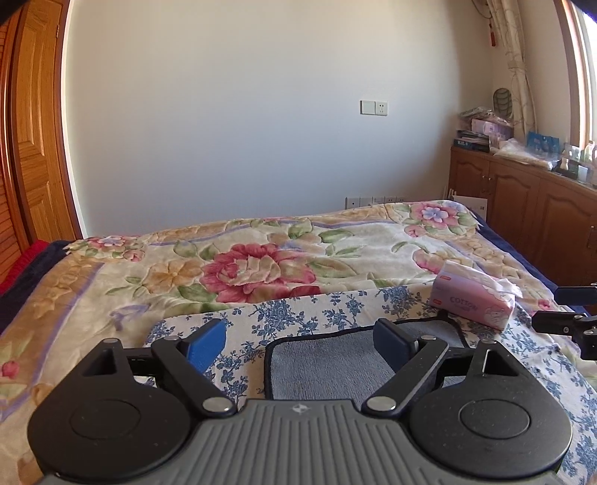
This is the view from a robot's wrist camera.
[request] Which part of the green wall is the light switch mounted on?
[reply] The wall is whitish, not green.
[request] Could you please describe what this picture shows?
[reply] The picture shows a black gripper in front of a bed with a floral cover, in a room with pale walls and wooden furniture.
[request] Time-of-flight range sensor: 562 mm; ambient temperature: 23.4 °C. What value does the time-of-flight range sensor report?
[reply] 562 mm
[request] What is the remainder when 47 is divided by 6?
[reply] The remainder is 5.
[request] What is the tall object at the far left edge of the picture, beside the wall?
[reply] It is a brown wooden door.
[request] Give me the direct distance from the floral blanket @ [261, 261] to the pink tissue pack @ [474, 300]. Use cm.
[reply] 47.9
